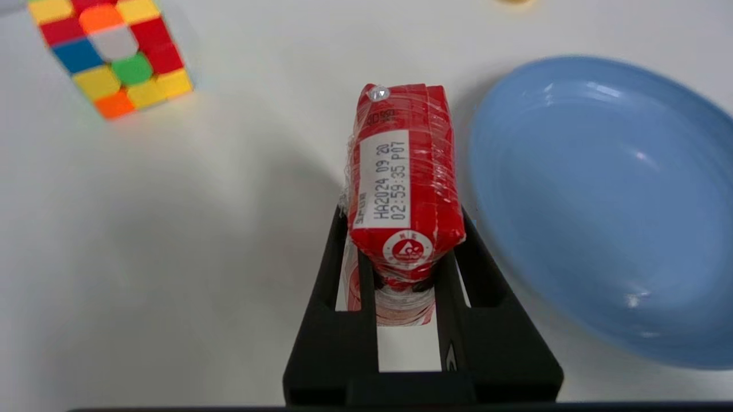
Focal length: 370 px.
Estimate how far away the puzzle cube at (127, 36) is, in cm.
18.8
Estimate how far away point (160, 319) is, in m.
0.18
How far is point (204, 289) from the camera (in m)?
0.18
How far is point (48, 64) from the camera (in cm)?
24.1
